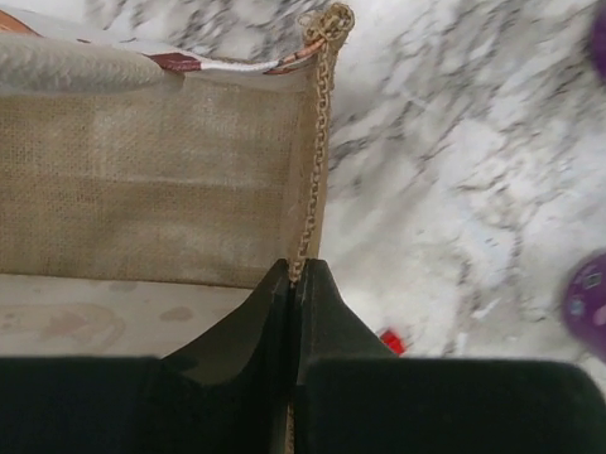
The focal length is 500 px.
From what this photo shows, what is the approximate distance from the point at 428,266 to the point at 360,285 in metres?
0.042

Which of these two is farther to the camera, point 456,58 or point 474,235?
point 474,235

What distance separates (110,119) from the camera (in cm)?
24.6

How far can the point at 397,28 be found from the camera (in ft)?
0.867

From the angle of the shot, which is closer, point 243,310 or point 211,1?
point 243,310

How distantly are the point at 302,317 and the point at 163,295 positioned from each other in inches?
6.69

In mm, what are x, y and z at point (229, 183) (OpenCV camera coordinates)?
(-38, -23, 257)

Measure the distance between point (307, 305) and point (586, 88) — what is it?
0.826 ft

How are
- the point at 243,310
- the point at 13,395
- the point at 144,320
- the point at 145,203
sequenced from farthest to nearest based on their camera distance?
the point at 145,203
the point at 144,320
the point at 243,310
the point at 13,395

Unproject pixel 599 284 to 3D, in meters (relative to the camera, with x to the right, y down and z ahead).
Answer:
(0.163, 0.032, 0.265)

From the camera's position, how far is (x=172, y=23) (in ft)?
0.861

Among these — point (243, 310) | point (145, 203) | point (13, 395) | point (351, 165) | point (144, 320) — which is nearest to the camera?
point (13, 395)

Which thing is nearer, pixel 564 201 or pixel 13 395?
pixel 13 395

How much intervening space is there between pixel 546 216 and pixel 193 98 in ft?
0.690

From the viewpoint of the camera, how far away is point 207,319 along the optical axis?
0.766 ft

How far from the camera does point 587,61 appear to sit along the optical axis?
0.881 feet

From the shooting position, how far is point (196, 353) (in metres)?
0.081

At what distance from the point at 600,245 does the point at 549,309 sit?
0.161 feet

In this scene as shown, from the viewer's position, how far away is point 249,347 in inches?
3.28

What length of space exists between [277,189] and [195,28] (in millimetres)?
98

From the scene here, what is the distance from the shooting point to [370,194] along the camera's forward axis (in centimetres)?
28.2

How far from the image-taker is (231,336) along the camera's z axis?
89 mm

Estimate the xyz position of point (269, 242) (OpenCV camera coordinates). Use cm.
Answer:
(-1.8, 0.8, 26.6)
